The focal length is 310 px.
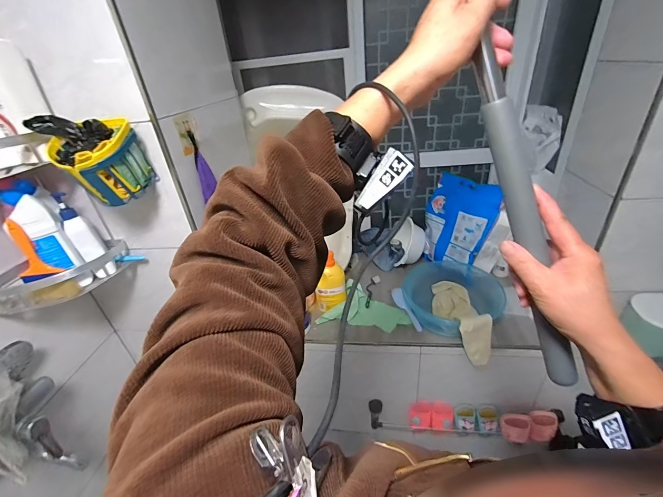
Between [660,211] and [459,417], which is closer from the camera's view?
[660,211]

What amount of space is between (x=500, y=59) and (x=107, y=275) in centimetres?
89.6

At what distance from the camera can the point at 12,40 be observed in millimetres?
573

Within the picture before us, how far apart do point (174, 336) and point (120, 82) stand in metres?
0.744

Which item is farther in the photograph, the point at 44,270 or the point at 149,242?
the point at 149,242

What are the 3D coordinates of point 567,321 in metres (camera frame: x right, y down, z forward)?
(0.228, 0.071, 0.299)

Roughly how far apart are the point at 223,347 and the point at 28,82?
76.1 centimetres

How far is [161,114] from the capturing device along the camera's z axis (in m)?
0.660

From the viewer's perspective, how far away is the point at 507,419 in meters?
1.249

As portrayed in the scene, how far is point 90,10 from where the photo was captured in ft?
2.066

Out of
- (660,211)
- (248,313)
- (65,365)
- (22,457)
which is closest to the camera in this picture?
(248,313)

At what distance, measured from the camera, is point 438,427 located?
1.298m

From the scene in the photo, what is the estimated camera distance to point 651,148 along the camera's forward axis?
93.1cm

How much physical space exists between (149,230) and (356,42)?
3.707 ft

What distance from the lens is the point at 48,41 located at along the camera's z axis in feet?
2.001

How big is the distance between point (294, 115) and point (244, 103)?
0.625 feet

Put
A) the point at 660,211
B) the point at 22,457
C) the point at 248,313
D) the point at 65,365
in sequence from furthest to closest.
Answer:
the point at 660,211 → the point at 65,365 → the point at 22,457 → the point at 248,313

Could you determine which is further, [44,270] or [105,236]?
[105,236]

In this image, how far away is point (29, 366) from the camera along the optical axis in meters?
0.752

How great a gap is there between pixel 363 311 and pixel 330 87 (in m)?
1.233

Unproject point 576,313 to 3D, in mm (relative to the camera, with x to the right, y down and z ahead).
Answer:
(233, 62, 294)

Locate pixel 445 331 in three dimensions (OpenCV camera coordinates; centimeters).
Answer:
(43.5, 31.9, 118.2)

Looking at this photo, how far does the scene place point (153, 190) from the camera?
0.714m
